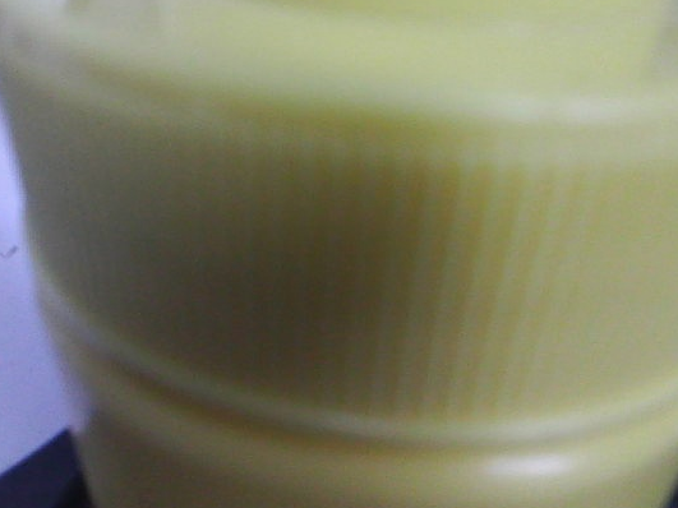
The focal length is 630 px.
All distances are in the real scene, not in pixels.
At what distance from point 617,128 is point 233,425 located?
0.411ft

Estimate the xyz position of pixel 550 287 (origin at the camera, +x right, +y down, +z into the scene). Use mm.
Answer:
(34, 5, 101)

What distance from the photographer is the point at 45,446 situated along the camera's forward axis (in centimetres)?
6.9

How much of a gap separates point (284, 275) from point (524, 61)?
0.397 ft

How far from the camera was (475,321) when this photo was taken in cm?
8.8

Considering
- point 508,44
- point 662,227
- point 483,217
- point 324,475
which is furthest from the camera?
point 508,44

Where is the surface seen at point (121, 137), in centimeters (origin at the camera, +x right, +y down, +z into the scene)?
(-3.9, -2.1, 11.2)

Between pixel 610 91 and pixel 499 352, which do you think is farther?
pixel 610 91

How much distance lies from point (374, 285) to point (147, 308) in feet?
0.110

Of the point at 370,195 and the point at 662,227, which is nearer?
the point at 370,195

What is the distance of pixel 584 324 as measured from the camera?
11.5 centimetres

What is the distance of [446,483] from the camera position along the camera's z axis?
9.0cm

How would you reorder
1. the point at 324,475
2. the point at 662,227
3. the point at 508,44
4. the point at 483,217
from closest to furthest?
the point at 324,475 → the point at 483,217 → the point at 662,227 → the point at 508,44

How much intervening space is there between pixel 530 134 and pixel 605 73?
0.240ft

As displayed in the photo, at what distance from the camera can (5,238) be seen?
0.283m

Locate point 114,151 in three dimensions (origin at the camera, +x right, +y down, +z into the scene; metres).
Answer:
(-0.040, -0.018, 0.111)

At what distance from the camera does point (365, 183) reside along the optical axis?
0.299ft

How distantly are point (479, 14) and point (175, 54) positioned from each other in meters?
0.103

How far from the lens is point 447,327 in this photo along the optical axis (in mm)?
85

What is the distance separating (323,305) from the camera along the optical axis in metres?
0.081

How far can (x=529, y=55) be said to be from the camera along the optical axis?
0.177 meters

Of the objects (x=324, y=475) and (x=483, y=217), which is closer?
(x=324, y=475)

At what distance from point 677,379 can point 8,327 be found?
0.861 ft
